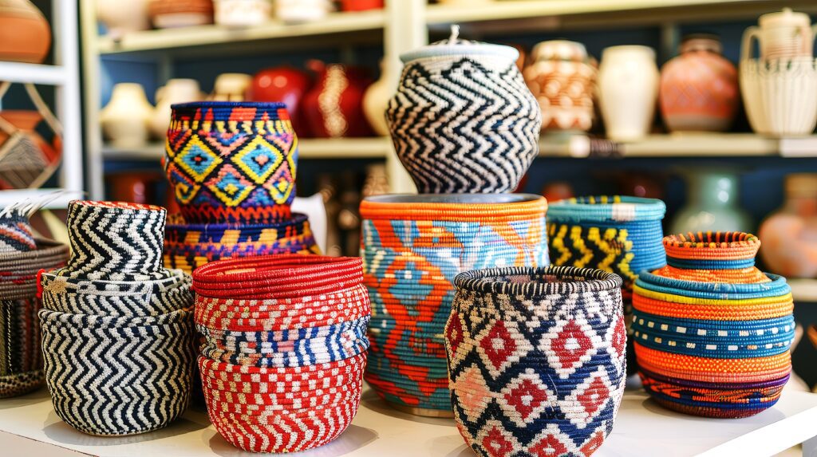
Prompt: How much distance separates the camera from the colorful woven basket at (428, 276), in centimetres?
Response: About 133.7 centimetres from the camera.

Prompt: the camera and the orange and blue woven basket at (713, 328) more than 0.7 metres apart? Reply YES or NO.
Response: YES

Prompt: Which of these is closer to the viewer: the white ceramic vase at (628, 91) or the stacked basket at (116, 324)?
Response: I'd say the stacked basket.

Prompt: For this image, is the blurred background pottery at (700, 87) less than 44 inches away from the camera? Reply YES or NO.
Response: NO

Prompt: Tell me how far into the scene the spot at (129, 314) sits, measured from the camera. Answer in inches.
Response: About 49.9 inches.

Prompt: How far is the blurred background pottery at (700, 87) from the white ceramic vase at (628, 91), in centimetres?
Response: They're about 16.0 centimetres apart.

